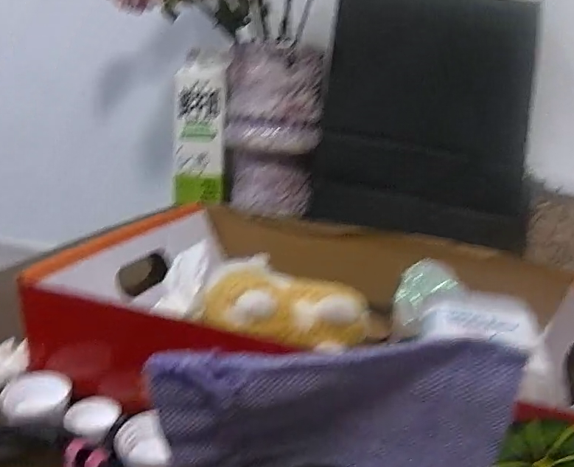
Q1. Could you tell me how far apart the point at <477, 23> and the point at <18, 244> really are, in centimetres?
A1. 101.5 centimetres

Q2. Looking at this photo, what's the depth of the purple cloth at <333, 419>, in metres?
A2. 0.213 metres

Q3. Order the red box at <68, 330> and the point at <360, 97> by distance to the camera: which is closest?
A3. The red box at <68, 330>

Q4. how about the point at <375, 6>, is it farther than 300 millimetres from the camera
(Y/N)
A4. Y

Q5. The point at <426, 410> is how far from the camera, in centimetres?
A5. 20.6 centimetres

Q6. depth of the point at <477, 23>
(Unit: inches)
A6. 22.9 inches

